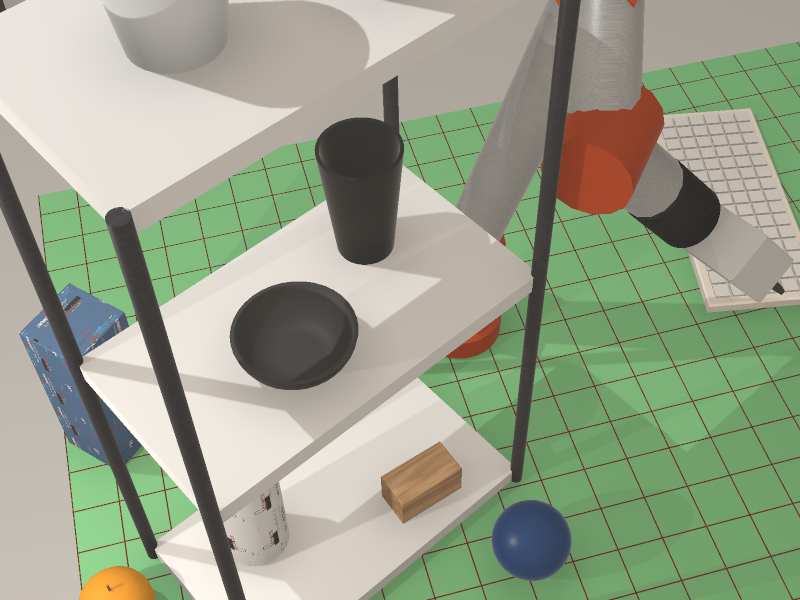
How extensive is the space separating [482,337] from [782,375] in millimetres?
318

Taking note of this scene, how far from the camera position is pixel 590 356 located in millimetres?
1263

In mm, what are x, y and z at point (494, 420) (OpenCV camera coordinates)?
(97, 124, 1216)

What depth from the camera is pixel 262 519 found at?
3.390ft

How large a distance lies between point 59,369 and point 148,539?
0.585ft

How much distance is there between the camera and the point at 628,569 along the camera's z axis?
111.2 cm

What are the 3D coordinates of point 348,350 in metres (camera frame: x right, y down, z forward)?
(-0.037, 0.037, 0.856)

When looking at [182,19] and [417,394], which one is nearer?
[182,19]

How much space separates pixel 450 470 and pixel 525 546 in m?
0.106

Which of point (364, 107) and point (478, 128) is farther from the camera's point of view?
point (364, 107)

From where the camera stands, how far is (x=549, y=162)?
81.7 centimetres

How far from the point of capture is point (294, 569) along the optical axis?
110.0 cm

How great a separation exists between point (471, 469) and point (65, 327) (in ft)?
1.538

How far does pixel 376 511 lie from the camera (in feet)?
3.723

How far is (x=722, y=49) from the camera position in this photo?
100.34 inches

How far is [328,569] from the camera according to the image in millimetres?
1099

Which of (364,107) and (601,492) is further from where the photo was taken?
(364,107)
